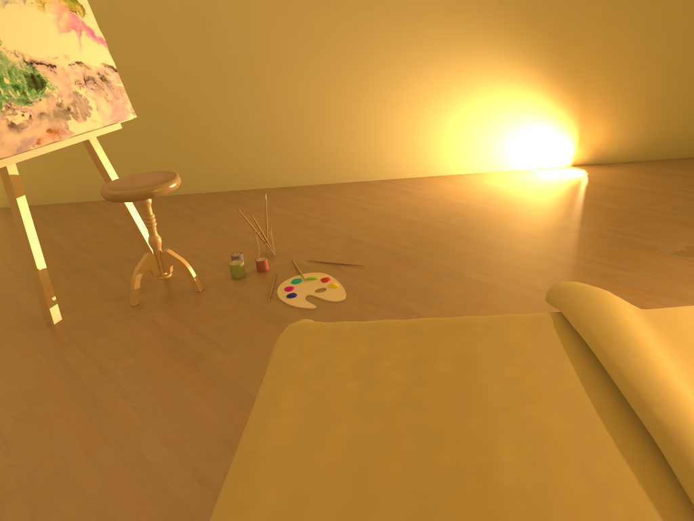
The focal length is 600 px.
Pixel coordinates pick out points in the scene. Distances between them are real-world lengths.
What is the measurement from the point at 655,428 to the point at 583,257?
1881mm

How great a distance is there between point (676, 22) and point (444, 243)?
2181mm

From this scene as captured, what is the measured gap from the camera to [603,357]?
1.23 meters

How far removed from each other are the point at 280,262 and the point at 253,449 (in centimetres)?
198

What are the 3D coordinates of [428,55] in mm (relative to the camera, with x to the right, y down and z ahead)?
(537, -1348, 3953)

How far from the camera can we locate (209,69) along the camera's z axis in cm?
411

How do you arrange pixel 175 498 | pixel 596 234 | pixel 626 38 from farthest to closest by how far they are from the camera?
pixel 626 38, pixel 596 234, pixel 175 498

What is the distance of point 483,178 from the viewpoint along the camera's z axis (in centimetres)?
411

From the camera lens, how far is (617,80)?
391 centimetres

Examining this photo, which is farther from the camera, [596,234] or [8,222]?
[8,222]

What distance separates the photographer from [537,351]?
136 centimetres

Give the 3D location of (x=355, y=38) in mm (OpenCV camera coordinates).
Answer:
(56, -1459, 3950)

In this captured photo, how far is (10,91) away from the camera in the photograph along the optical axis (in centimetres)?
259

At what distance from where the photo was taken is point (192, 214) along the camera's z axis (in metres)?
4.01

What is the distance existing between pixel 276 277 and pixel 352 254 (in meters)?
0.42

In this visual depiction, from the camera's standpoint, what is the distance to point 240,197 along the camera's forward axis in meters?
4.28

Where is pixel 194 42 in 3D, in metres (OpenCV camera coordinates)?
(-1.03, -1.47, 4.05)

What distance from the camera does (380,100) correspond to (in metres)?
4.10

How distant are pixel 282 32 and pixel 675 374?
345 cm

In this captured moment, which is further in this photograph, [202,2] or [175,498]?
[202,2]

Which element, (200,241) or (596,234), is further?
(200,241)

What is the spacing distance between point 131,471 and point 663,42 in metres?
3.88

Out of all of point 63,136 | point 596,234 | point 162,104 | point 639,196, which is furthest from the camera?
point 162,104
